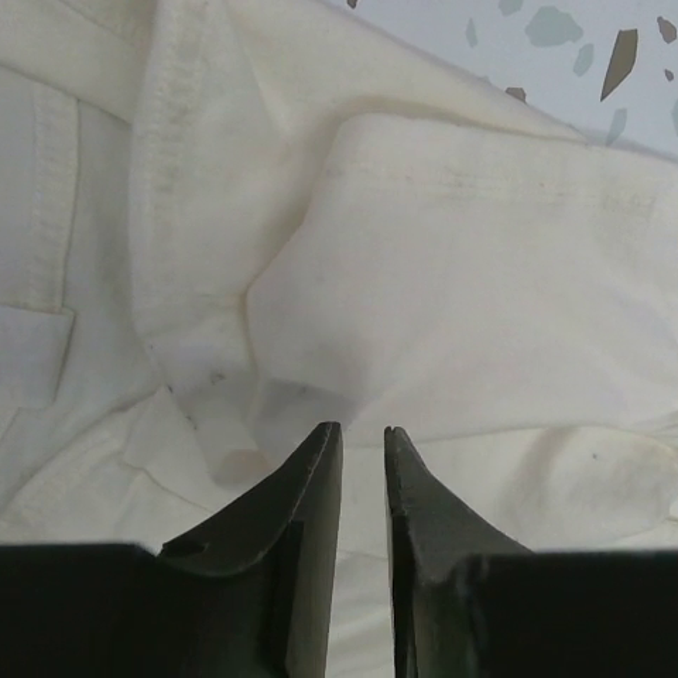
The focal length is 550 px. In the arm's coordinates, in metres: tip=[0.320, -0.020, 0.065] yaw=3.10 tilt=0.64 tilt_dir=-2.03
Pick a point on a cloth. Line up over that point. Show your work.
Cloth: at (324, 226)
Spot straight below the gripper: (332, 388)
Error right in the image ≈ 0.000 m
Error up in the image ≈ 0.052 m
Image right, in the arm's axes = (cos(yaw), sin(yaw)) = (cos(3.10), sin(3.10)) = (-0.999, 0.042)
Image up, in the arm's axes = (-sin(yaw), cos(yaw)) = (-0.042, -0.999)
Move = error right × image right + error up × image up = 0.000 × (-0.999, 0.042) + 0.052 × (-0.042, -0.999) = (-0.002, -0.052) m
New position = tip + move = (0.320, -0.020) + (-0.002, -0.052) = (0.318, -0.072) m
Distance to move = √((-0.002)² + (-0.052)²) = 0.052 m
Lined up before moving (within 0.02 m)? 0.052 ≥ 0.02, so no
